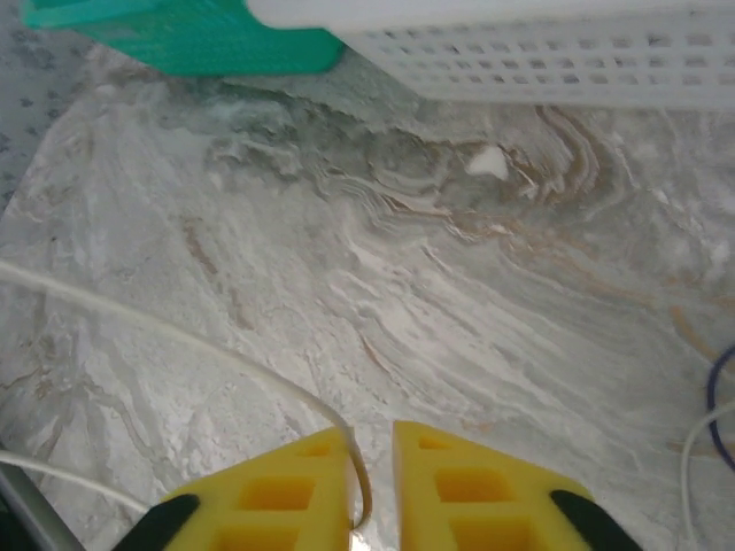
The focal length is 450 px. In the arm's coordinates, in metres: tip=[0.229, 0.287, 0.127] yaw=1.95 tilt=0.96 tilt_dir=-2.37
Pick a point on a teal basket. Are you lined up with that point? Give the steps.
Teal basket: pixel (182, 37)
Where the gripper would land if lowered vertically: (505, 457)
Error right in the image ≈ -0.155 m
Error up in the image ≈ 0.257 m
Image right, in the arm's axes = (cos(yaw), sin(yaw)) = (cos(1.95), sin(1.95)) = (-0.370, 0.929)
Image up, in the arm's axes = (-sin(yaw), cos(yaw)) = (-0.929, -0.370)
Move = error right × image right + error up × image up = -0.155 × (-0.370, 0.929) + 0.257 × (-0.929, -0.370) = (-0.181, -0.239) m
Target = tip + move = (0.229, 0.287) + (-0.181, -0.239) = (0.048, 0.048) m
Length of the move = √((-0.181)² + (-0.239)²) = 0.300 m
Lined up (within 0.02 m)? 0.300 ≥ 0.02, so no
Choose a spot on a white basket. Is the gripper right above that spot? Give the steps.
White basket: pixel (616, 54)
Where the gripper would land if lowered vertically: (505, 457)
Error right in the image ≈ 0.069 m
Error up in the image ≈ 0.125 m
Image right, in the arm's axes = (cos(yaw), sin(yaw)) = (cos(1.95), sin(1.95)) = (-0.370, 0.929)
Image up, in the arm's axes = (-sin(yaw), cos(yaw)) = (-0.929, -0.370)
Move = error right × image right + error up × image up = 0.069 × (-0.370, 0.929) + 0.125 × (-0.929, -0.370) = (-0.142, 0.018) m
Target = tip + move = (0.229, 0.287) + (-0.142, 0.018) = (0.087, 0.305) m
Length of the move = √((-0.142)² + 0.018²) = 0.143 m
Lined up (within 0.02 m)? 0.143 ≥ 0.02, so no
